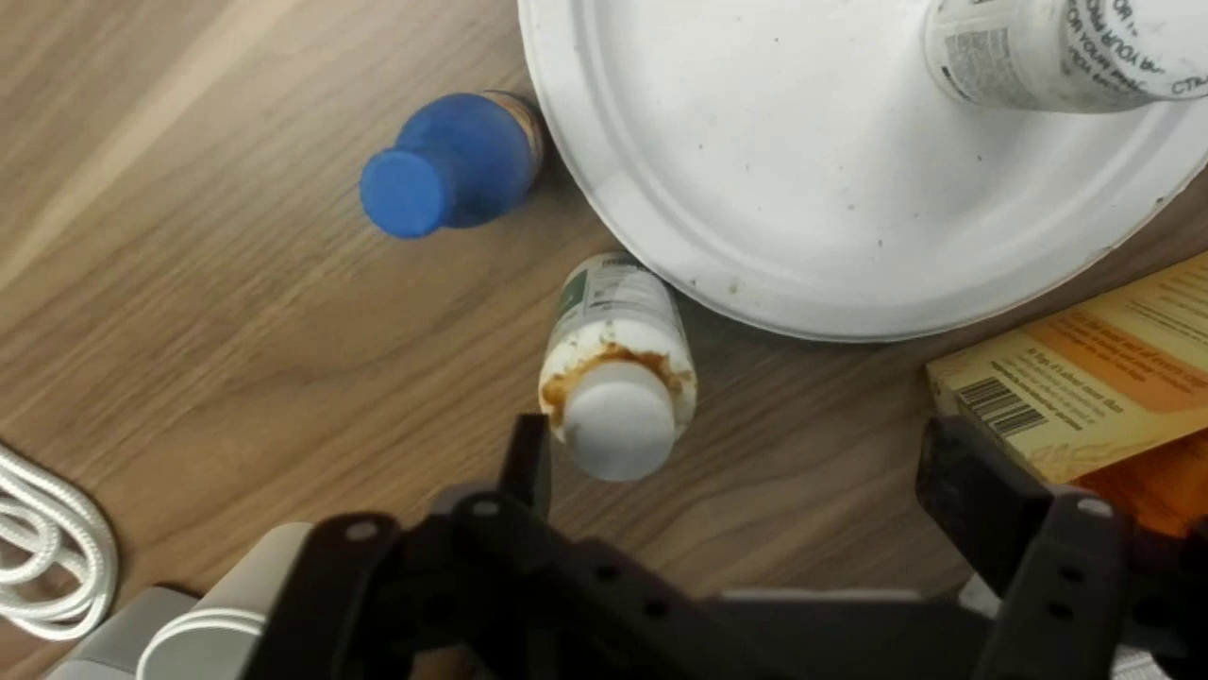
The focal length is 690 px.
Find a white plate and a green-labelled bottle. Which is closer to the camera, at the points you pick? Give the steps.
White plate: at (802, 208), depth ≈ 23.3 cm
Green-labelled bottle: at (618, 368), depth ≈ 16.2 cm
Comparison: 16.2 < 23.3
Closer to the camera: green-labelled bottle
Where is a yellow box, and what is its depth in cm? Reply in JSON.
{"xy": [1076, 368], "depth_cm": 21.3}
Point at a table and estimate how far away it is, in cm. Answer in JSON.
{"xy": [284, 378], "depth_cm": 26.1}
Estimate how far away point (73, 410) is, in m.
0.268
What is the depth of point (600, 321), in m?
0.174
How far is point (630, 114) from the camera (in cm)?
21.5
